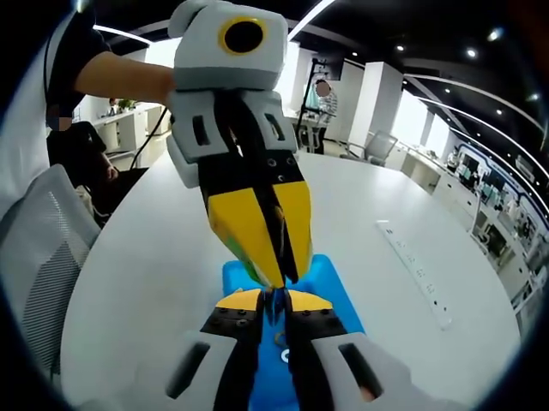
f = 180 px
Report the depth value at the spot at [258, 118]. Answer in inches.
Around 4.2 in.

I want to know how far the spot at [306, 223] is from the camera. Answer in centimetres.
Maybe 9.0 cm.

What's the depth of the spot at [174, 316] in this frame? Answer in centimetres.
Depth: 15.5 cm.

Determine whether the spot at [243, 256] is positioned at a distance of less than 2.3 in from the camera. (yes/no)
no

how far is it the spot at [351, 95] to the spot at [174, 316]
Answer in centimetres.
It's about 491.0 cm.

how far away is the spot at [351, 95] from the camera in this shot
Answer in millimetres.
I'd estimate 3551 mm.

